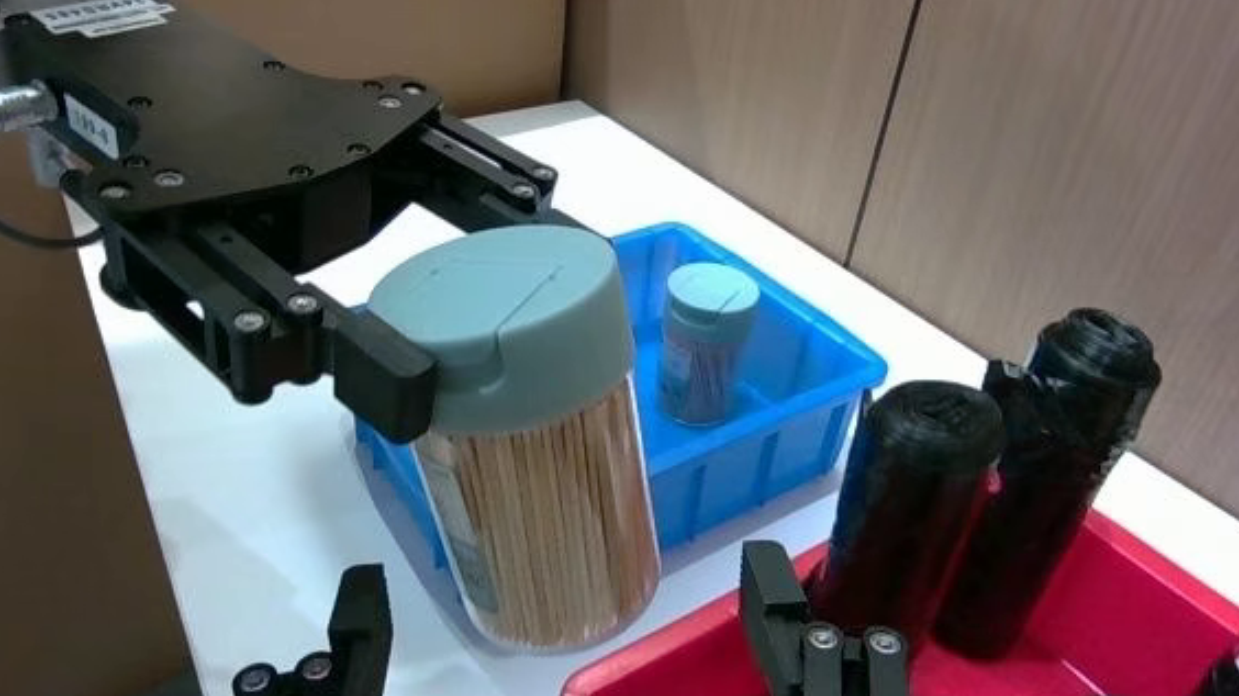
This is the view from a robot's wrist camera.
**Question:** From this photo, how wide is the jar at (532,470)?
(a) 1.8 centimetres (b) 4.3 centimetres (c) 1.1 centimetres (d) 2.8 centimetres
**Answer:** b

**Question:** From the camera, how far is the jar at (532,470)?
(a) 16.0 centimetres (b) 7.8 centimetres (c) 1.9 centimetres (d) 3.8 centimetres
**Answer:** a

